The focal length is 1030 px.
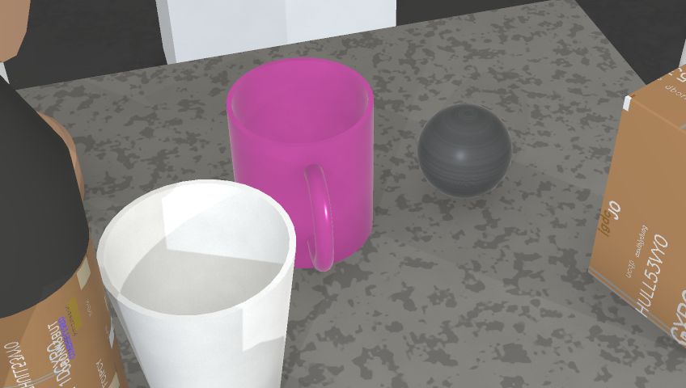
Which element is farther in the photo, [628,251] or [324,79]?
[324,79]

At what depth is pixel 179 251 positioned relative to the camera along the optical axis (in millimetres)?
507

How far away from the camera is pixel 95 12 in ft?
6.570

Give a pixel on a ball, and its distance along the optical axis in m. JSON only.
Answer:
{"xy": [464, 150], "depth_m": 0.596}

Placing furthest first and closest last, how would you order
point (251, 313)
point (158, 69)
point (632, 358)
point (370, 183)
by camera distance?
point (158, 69) → point (370, 183) → point (632, 358) → point (251, 313)

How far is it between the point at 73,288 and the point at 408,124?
34.5cm

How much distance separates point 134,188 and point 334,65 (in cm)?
15.6

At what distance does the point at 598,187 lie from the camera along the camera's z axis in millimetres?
642

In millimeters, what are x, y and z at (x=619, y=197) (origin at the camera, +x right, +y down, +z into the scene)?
(144, 2, 539)

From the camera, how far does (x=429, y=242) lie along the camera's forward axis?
1.994 feet

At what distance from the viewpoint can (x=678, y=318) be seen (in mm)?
541

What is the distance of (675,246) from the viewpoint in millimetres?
520

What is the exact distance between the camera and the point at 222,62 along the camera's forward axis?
74.7 centimetres

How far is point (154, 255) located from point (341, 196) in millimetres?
116

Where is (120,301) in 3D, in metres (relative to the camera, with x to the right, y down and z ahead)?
(-0.094, 0.045, 0.434)

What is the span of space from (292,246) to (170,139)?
0.823 ft

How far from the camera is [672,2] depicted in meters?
2.003

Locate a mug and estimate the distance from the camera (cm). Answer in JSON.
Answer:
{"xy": [310, 168], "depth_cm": 53.8}
